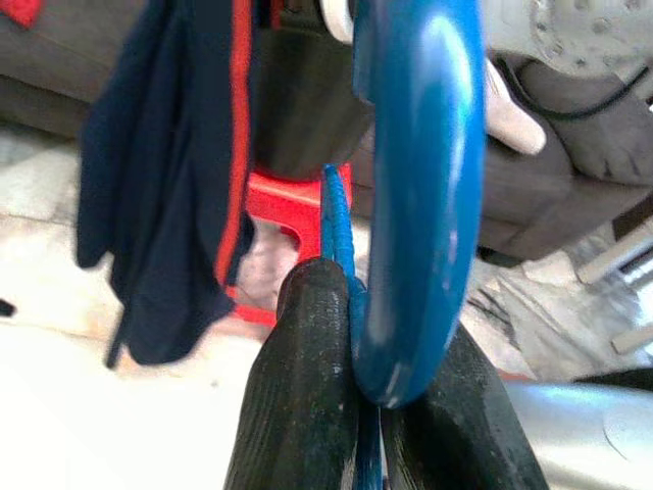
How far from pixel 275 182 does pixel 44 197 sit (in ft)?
1.889

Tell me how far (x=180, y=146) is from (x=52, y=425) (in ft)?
1.905

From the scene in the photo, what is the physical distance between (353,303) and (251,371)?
0.067ft

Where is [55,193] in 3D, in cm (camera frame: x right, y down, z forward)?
(-58.3, -11.1, 87.4)

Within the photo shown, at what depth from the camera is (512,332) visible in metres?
1.242

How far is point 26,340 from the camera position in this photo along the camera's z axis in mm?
701

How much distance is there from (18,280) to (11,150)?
0.327 metres

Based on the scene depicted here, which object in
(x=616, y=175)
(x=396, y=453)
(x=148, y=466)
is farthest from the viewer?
(x=616, y=175)

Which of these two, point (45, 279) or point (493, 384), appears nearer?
point (493, 384)

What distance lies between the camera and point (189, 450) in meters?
0.712

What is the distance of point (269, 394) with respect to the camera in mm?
58

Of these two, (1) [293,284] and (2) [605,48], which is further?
(2) [605,48]

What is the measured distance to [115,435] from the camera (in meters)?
0.680

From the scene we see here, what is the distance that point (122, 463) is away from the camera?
66.3 cm

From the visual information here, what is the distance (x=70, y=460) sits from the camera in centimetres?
63.8

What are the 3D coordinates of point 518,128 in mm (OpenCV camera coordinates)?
(424, -262, 915)

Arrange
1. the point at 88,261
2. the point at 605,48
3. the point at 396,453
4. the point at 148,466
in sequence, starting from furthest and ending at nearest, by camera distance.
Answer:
the point at 148,466
the point at 88,261
the point at 605,48
the point at 396,453

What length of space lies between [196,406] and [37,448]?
0.239m

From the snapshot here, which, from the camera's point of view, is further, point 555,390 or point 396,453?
point 555,390

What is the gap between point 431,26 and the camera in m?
0.045

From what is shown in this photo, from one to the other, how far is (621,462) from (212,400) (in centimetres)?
68.6

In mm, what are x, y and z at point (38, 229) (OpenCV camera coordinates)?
(-579, -32, 817)

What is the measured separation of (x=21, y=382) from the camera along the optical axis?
0.667 m
